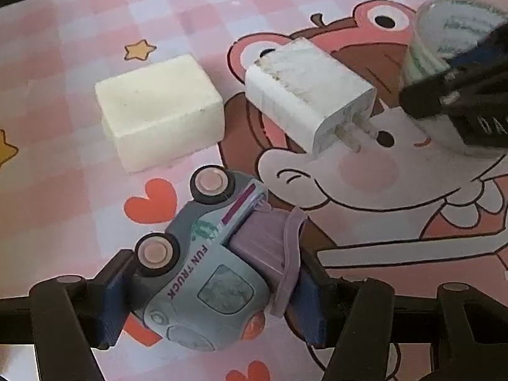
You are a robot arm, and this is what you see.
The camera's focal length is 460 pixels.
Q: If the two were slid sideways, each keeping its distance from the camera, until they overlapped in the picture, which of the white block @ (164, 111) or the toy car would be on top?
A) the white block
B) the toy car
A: B
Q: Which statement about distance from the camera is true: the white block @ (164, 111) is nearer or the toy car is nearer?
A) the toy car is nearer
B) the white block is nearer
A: A
